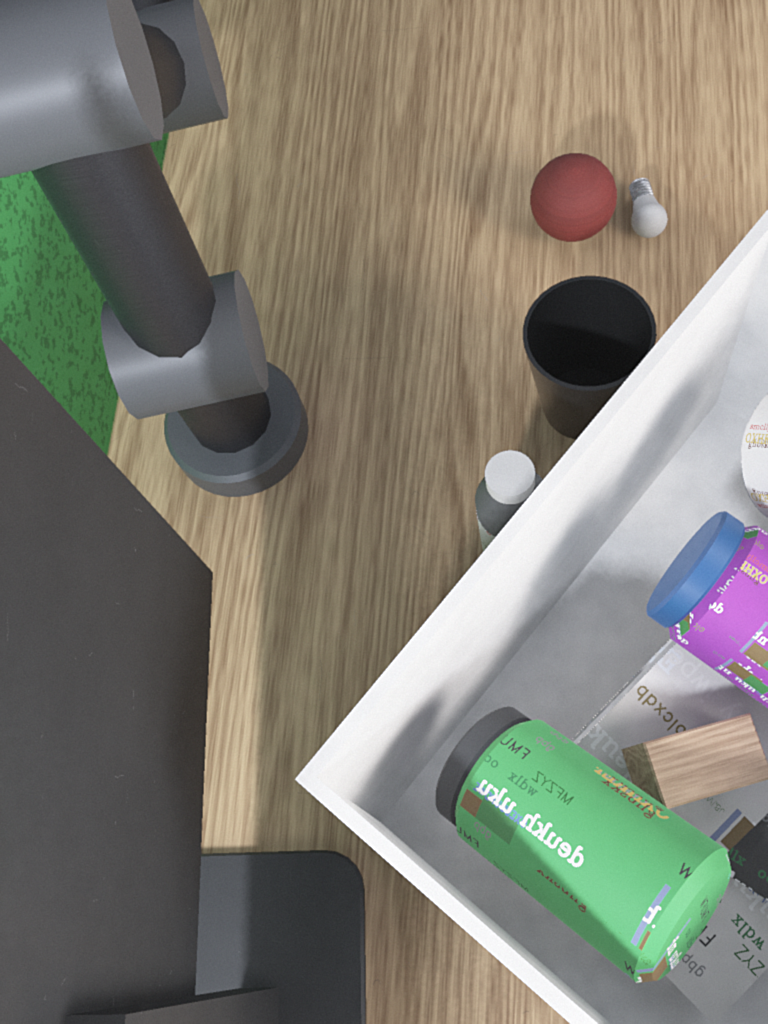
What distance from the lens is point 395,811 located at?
720 mm

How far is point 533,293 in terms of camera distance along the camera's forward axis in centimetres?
85.3

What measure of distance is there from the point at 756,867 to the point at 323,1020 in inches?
11.03

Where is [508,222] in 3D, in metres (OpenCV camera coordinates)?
(0.101, -0.236, 0.881)

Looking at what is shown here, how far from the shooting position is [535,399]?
2.689ft

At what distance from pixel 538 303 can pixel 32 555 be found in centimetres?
41.4

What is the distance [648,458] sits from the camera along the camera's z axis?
0.711 meters

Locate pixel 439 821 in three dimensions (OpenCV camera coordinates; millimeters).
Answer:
(37, 204, 714)

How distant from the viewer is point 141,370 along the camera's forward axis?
2.230 feet

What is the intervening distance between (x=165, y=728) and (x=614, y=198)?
521 mm

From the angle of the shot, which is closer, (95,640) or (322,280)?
(95,640)

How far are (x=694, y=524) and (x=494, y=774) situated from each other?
0.959ft

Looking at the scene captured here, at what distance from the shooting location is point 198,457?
0.802 m

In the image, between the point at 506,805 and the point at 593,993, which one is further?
the point at 593,993

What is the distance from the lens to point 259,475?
2.609 feet

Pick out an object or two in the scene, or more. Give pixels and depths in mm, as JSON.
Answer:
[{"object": "block", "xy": [698, 762], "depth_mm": 583}, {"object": "ball", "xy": [573, 197], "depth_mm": 810}]

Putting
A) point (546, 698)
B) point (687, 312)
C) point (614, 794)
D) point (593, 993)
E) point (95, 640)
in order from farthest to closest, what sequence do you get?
point (546, 698) → point (593, 993) → point (687, 312) → point (614, 794) → point (95, 640)

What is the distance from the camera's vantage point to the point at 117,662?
1.715 ft
